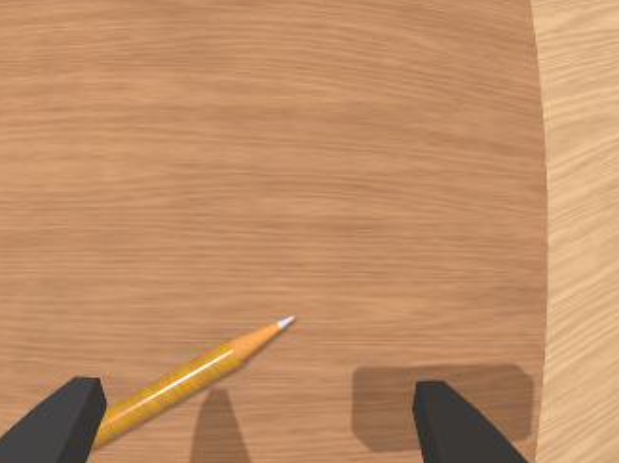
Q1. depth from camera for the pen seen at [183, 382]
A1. 16.4 centimetres

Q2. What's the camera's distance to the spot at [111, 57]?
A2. 18.0 centimetres

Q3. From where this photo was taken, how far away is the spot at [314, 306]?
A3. 18.3 centimetres

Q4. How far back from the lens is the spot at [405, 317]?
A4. 18.8 centimetres

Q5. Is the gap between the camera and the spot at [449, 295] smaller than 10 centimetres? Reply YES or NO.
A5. NO

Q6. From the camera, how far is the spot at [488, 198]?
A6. 19.7 centimetres

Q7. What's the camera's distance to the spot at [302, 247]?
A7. 18.5 centimetres

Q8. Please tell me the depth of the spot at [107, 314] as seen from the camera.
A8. 17.2 centimetres

